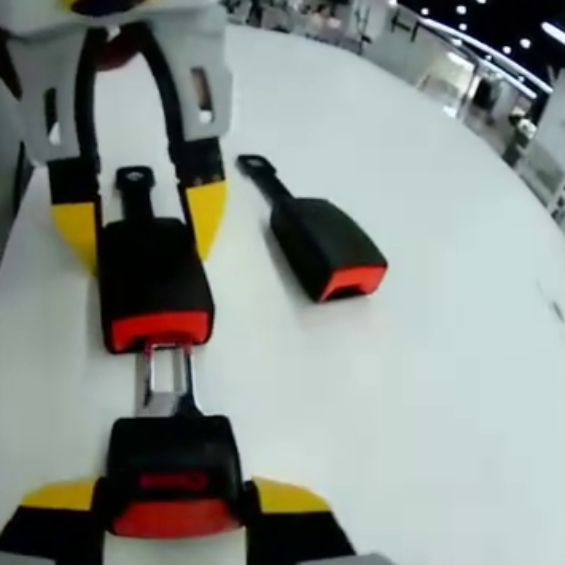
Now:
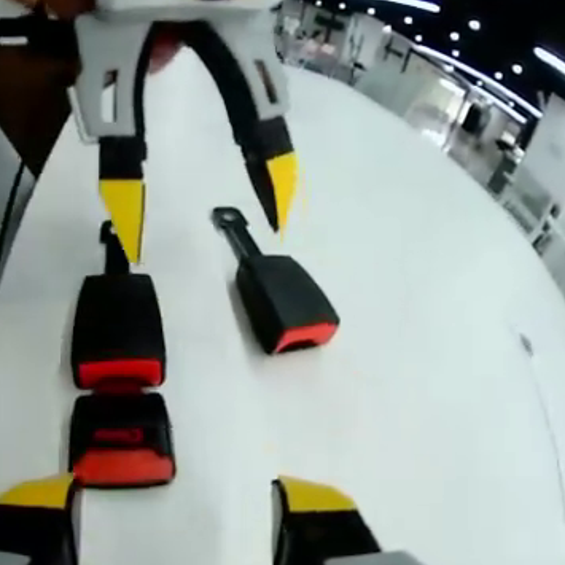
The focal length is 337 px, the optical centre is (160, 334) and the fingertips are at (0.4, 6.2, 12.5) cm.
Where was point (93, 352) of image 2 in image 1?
[127, 306]
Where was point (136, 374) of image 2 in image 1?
[180, 329]
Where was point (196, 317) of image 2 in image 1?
[231, 266]
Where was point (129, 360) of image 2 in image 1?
[173, 312]
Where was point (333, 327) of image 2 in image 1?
[381, 270]
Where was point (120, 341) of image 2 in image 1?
[158, 291]
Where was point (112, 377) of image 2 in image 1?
[152, 335]
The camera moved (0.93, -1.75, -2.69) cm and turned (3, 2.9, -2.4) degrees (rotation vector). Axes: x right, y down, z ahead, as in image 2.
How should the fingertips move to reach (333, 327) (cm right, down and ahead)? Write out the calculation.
In image 1: (381, 270)
Lens distortion: too large to triangulate
Depth by eye ≈ 19.3 cm
Right of the camera ≈ 10.9 cm
Down from the camera ≈ -0.5 cm
Offset = (right, down, depth) - fingertips = (10.9, -0.5, 19.3) - (0.4, 6.2, 12.5) = (10.5, -6.7, 6.8) cm
Would closing now pinch that exact spot? no
